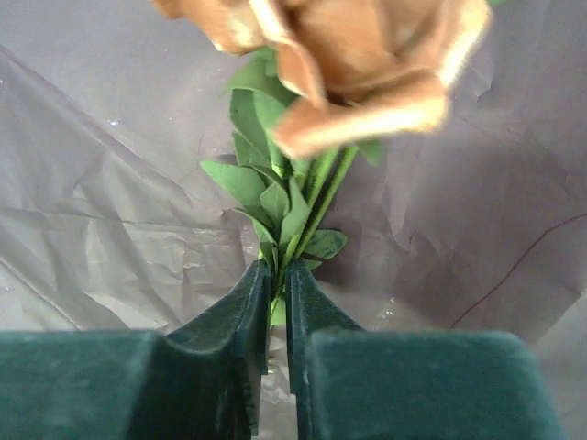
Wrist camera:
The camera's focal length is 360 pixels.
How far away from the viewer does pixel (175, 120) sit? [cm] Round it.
Its depth is about 14 centimetres.

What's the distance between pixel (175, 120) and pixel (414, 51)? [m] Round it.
Around 0.10 metres.

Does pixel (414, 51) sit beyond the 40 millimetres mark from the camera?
yes

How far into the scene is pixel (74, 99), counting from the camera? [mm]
Roughly 144 millimetres.

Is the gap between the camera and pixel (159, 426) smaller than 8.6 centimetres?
yes

